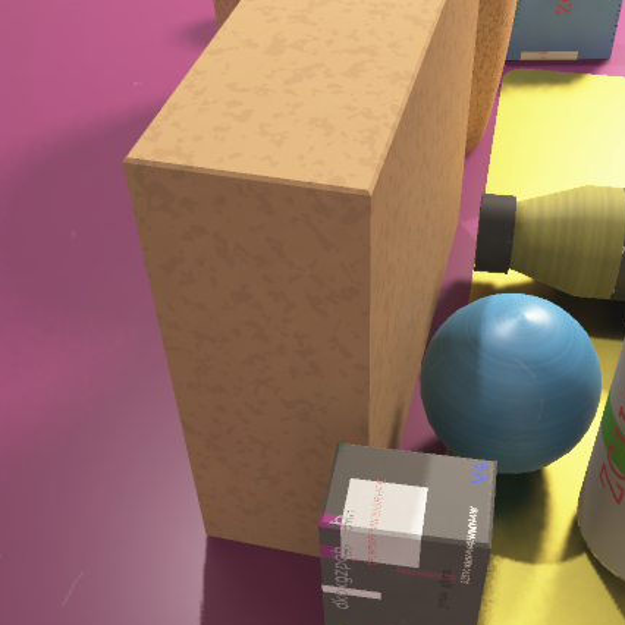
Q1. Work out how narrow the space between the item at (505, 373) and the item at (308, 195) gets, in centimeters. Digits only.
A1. 0.4

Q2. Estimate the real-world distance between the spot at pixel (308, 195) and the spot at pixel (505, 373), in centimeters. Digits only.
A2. 10.1

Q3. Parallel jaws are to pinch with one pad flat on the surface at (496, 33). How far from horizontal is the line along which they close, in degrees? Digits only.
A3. 3

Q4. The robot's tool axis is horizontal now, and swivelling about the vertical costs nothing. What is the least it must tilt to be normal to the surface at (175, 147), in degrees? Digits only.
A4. 90

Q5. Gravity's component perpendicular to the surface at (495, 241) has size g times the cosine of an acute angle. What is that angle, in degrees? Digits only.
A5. 64

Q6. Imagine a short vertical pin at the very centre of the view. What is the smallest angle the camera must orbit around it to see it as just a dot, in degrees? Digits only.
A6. 48

